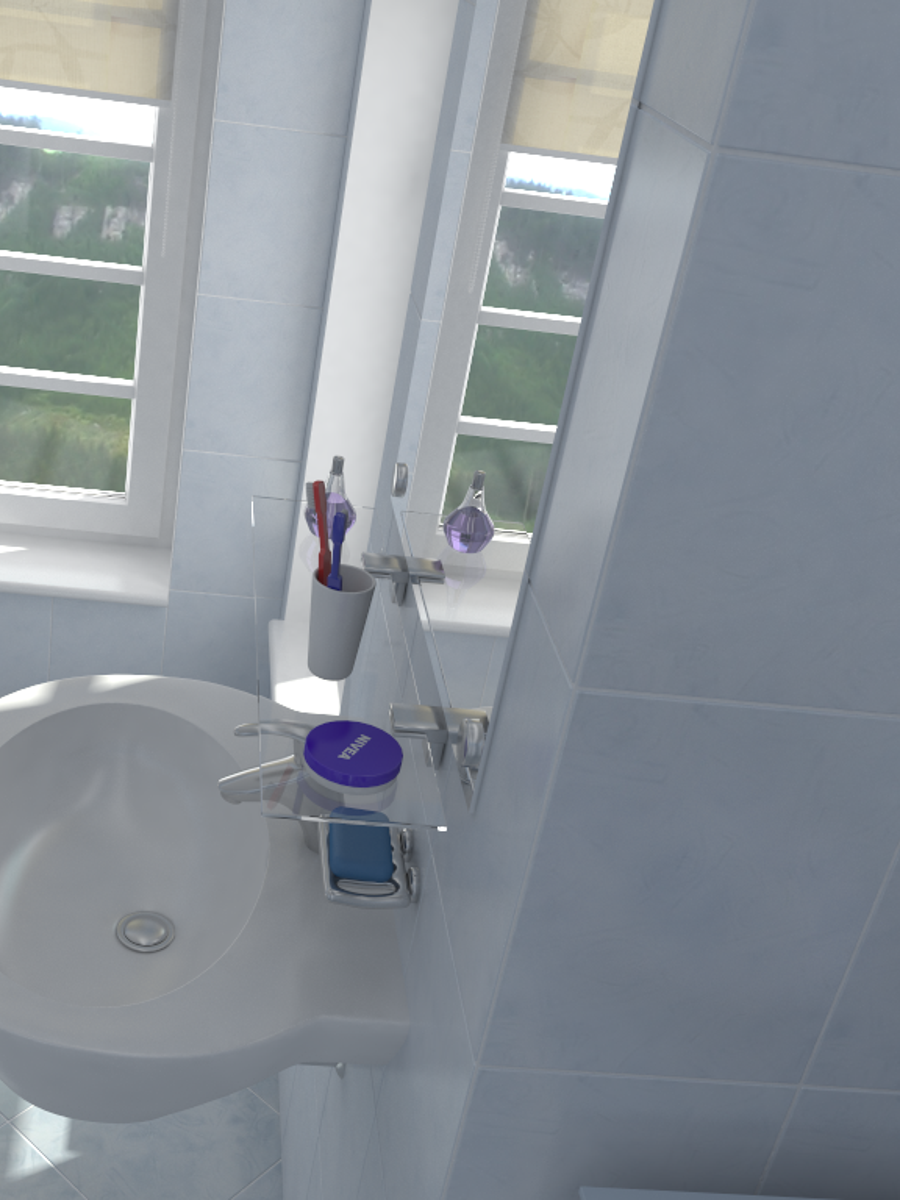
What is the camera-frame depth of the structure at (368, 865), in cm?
133.2
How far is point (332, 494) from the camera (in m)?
1.522
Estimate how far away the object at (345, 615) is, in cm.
128.0
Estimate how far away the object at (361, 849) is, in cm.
132.4
